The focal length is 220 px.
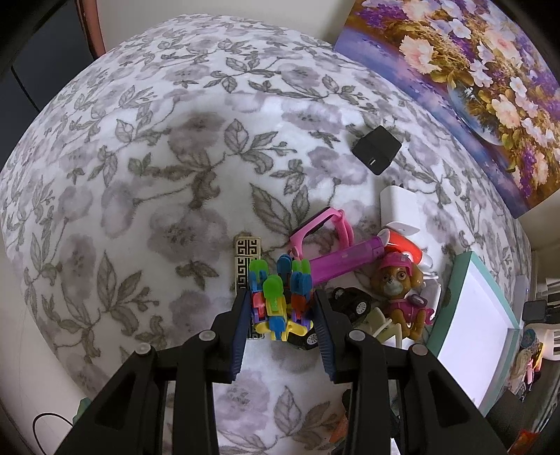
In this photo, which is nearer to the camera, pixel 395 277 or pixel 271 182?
pixel 395 277

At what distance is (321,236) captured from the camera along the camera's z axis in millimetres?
191

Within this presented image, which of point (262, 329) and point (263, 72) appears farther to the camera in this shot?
point (263, 72)

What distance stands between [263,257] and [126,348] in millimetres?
153

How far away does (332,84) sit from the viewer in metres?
0.255

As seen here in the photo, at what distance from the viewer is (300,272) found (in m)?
0.114

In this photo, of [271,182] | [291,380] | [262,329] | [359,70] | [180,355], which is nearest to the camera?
[180,355]

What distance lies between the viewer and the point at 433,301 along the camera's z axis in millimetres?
163

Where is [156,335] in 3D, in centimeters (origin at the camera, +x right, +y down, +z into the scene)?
(-10.3, 8.0, 14.8)

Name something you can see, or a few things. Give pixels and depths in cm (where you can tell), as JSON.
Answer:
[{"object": "white cloth", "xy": [195, 146], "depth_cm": 19.4}, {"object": "floral painting", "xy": [472, 88]}]

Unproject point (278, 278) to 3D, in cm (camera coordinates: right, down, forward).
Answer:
(0.0, 1.9, 11.1)

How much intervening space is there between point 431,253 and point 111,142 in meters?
0.405

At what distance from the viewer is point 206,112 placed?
0.207m

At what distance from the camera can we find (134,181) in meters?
0.175

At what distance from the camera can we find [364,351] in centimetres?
6.6

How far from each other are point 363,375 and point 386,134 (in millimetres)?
248

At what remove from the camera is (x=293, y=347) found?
0.537ft

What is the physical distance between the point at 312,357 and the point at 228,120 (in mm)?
253
